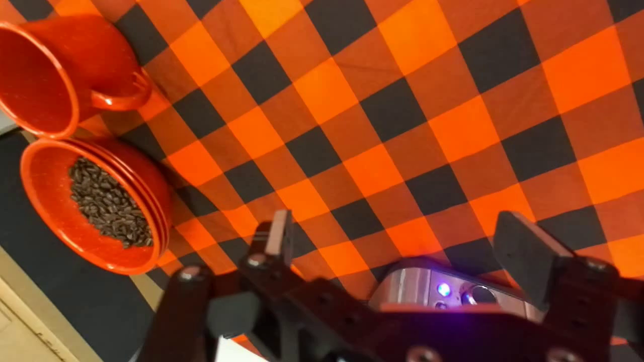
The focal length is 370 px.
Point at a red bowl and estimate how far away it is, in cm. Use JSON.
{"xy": [37, 185], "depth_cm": 38.8}
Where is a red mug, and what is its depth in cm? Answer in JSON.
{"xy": [100, 60], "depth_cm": 29.8}
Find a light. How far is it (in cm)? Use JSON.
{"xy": [443, 289], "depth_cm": 31.6}
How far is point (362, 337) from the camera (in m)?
0.080
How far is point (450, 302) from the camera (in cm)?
30.9
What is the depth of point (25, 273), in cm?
67.8
